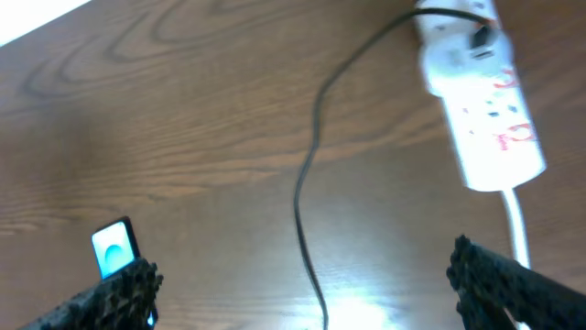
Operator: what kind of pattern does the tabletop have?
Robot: wavy wood grain
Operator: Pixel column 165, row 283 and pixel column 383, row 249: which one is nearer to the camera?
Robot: Pixel column 383, row 249
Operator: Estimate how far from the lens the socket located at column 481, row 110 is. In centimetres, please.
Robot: Approximately 28.7 cm
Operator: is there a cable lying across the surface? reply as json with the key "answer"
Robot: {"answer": "yes"}
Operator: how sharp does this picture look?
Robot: it's pretty soft and blurry overall.
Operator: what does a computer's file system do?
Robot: it organizes how files are stored and found on a drive.
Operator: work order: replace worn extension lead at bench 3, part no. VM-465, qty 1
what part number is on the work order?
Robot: the part number is VM-465.
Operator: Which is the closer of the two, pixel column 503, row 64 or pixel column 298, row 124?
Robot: Pixel column 503, row 64
